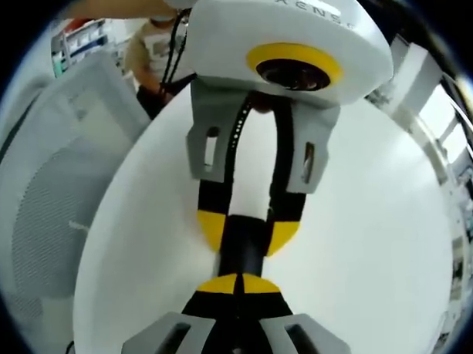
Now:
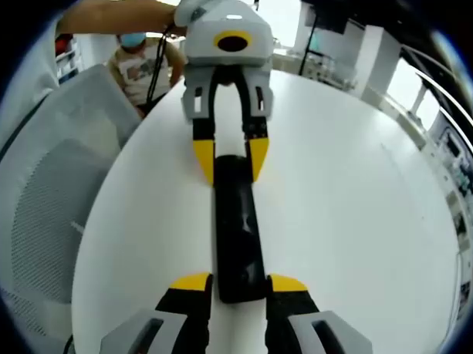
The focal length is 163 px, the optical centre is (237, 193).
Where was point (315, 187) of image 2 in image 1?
[331, 262]
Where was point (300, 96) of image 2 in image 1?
[341, 116]
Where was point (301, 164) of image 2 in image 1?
[325, 230]
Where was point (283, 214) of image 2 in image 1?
[287, 295]
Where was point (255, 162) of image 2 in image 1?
[272, 242]
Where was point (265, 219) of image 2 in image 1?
hidden
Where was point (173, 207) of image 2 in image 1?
[171, 268]
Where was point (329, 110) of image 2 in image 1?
[369, 142]
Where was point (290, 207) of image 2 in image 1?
[297, 287]
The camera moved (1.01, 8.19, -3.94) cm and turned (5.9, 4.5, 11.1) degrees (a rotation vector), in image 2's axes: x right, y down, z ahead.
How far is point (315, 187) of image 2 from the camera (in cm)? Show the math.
In image 1: (331, 262)
Lens distortion: too large to triangulate
Estimated depth ≈ 19.3 cm
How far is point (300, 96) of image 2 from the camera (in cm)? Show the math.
In image 1: (341, 116)
Lens distortion: too large to triangulate
Estimated depth ≈ 37.6 cm
